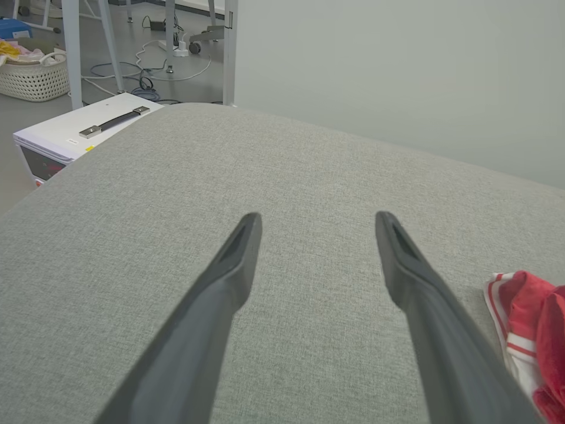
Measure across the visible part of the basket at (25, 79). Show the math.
Real span: about 13.4 cm
Edges: (22, 63), (29, 100)
Span in the image = sqrt((29 - 22)^2 + (100 - 63)^2) = 38 px
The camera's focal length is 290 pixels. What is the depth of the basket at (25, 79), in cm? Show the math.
Distance = focal length * real span / span in the image = 290 * 13.4 / 38 = 102.3 cm
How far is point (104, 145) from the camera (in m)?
0.37
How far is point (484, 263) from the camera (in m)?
0.29
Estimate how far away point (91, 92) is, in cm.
118.1
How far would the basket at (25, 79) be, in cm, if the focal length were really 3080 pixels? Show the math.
Distance = focal length * real span / span in the image = 3080 * 13.4 / 38 = 1086.1 cm
